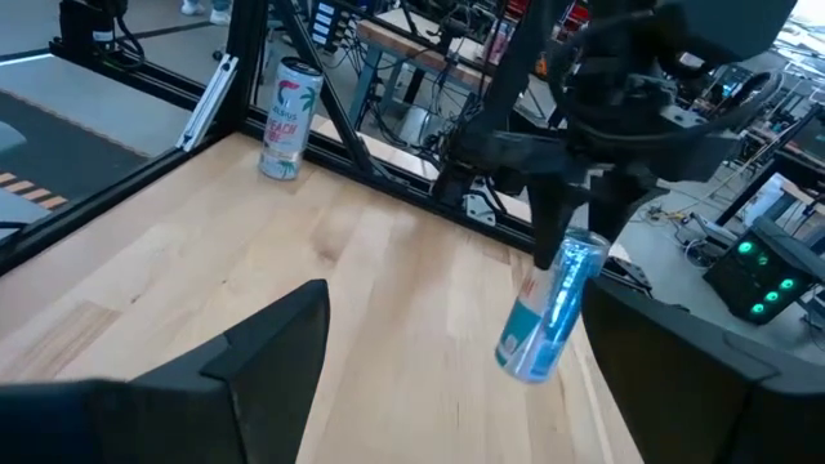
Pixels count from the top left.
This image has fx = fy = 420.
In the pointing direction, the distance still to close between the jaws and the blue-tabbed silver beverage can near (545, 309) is 204 mm.
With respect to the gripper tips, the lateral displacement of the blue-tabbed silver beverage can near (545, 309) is 100 mm right.
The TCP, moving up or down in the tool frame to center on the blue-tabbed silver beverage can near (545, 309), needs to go 126 mm down.
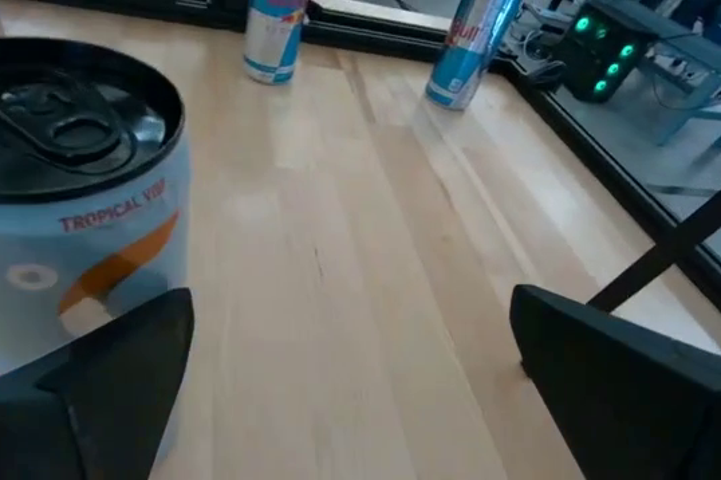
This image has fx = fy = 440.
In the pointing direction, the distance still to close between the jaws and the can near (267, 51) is 345 mm.
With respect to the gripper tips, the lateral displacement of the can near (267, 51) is 47 mm left.
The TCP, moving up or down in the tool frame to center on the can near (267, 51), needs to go 75 mm up.
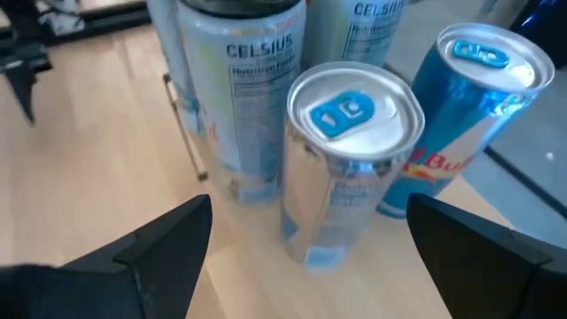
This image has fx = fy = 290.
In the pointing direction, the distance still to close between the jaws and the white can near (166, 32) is 108 mm.
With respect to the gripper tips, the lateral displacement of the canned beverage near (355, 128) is 17 mm right.
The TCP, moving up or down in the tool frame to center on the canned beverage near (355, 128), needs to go 28 mm up.
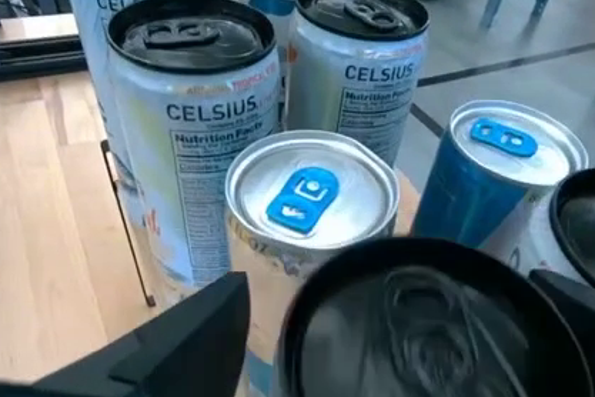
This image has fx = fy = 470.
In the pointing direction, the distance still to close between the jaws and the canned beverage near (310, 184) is 41 mm.
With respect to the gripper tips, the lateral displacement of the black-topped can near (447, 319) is 11 mm right.
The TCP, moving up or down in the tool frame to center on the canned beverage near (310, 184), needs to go 15 mm up.
